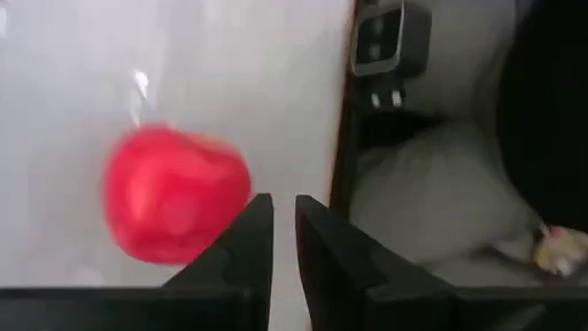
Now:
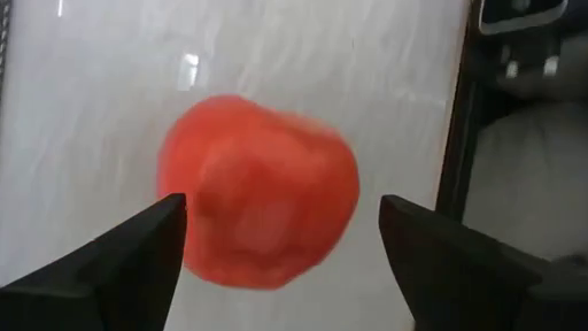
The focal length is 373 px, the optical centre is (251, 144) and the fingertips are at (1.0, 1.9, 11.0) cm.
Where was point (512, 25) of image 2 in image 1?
[370, 68]
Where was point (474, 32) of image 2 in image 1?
[350, 69]
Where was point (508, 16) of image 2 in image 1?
[368, 60]
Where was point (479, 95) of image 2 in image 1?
[358, 119]
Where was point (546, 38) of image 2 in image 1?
[390, 79]
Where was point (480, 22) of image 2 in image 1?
[353, 62]
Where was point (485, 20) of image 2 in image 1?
[356, 61]
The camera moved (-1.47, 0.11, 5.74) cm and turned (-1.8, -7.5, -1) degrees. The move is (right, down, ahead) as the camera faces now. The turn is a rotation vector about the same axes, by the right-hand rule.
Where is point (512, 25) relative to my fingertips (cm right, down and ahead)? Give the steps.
Match in image 1: (370, 68)
Lens distortion: small
With the camera's turn undone = (370, 68) rotated by (1.8, 7.5, 1) degrees = (429, 54)
Shift in x = 429 - 512 = -83 px
Pixels from centre = 429 - 251 = 178 px
Depth = (focal length * move right - pixels from centre * move ahead) / shift = (373 * (-1.47) - 178 * 5.74) / (-83) = (-548.31 - 1021.72) / (-83) = -1570.03 / (-83) = 18.9 cm
Right of the camera ~ 13.4 cm
Down from the camera ~ -6.1 cm
From the fingertips = (right, down, depth) - fingertips = (13.4, -6.1, 18.9) - (1.0, 1.9, 11.0) = (12.4, -8.0, 7.9) cm
Between the fingers? no
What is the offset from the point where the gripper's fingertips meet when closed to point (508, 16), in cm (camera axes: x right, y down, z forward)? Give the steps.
Match in image 1: (368, 60)
Lens distortion: small
With the camera's turn undone = (368, 60) rotated by (1.8, 7.5, 1) degrees = (427, 45)
Shift in x = 427 - 508 = -81 px
Pixels from centre = 427 - 251 = 176 px
Depth = (focal length * move right - pixels from centre * move ahead) / shift = (373 * (-1.47) - 176 * 5.74) / (-81) = (-548.31 - 1010.24) / (-81) = -1558.55 / (-81) = 19.2 cm
Right of the camera ~ 13.4 cm
Down from the camera ~ -6.7 cm
From the fingertips = (right, down, depth) - fingertips = (13.4, -6.7, 19.2) - (1.0, 1.9, 11.0) = (12.4, -8.6, 8.2) cm
Between the fingers? no
